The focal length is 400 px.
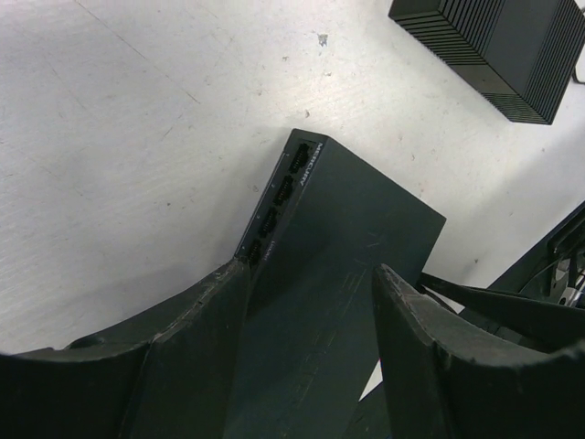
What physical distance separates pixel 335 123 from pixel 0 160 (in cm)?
12.5

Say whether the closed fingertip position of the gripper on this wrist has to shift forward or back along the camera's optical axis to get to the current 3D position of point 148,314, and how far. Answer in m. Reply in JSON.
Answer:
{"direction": "back", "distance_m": 0.053}

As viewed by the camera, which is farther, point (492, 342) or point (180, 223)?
point (180, 223)

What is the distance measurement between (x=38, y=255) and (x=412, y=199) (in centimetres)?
15.5

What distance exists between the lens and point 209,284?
117mm

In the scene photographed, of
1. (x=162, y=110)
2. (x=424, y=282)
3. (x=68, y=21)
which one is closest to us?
(x=68, y=21)

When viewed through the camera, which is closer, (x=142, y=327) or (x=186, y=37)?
(x=142, y=327)

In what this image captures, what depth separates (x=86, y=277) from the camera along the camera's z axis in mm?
144

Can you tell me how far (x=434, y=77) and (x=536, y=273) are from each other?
256mm

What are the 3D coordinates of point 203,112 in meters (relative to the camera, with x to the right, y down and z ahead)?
(-0.033, -0.039, 0.149)

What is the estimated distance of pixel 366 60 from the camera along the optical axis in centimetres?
18.2

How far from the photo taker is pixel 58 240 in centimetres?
13.6

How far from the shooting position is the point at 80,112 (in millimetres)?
129

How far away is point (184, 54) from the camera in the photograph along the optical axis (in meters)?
0.140

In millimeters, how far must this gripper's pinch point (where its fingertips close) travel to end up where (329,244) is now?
23

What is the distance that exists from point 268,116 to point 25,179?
8.6cm

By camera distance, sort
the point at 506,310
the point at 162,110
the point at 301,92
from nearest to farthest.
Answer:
the point at 162,110
the point at 301,92
the point at 506,310

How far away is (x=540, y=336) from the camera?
0.174 meters

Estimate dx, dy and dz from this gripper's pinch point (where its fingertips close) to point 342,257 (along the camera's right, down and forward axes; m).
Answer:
(0.016, -0.002, 0.026)

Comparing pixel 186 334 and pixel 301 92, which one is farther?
pixel 301 92

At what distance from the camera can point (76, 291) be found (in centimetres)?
14.4

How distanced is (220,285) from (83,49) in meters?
0.083

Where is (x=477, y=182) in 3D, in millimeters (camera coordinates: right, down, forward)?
(127, -25, 263)

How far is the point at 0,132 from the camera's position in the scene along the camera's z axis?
0.120 meters

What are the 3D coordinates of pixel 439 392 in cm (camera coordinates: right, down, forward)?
(2.3, 2.7, 5.9)

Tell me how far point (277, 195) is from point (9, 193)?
0.292ft

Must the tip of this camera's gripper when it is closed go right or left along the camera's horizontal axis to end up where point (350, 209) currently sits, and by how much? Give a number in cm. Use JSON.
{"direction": "right", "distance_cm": 1.9}
